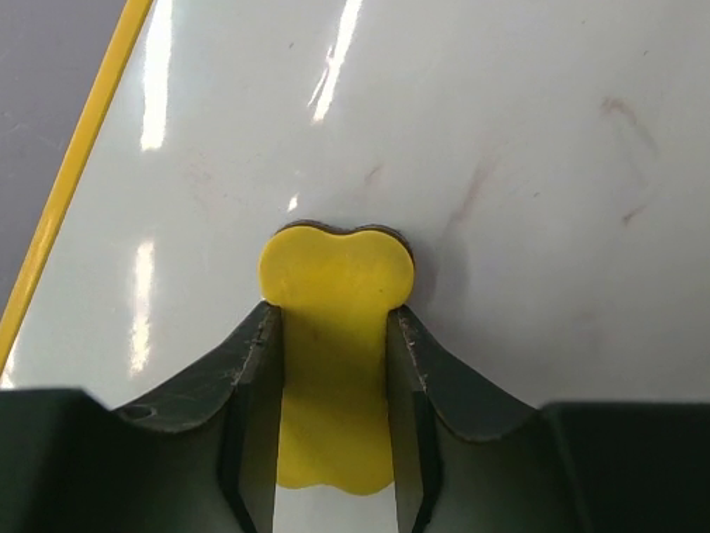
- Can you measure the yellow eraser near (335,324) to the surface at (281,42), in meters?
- Approximately 0.076 m
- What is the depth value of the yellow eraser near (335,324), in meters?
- Approximately 0.131 m
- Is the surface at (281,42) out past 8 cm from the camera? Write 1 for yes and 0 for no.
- 1
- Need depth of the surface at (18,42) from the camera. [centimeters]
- Approximately 37.8 cm
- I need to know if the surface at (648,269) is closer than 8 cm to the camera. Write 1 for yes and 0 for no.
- 0
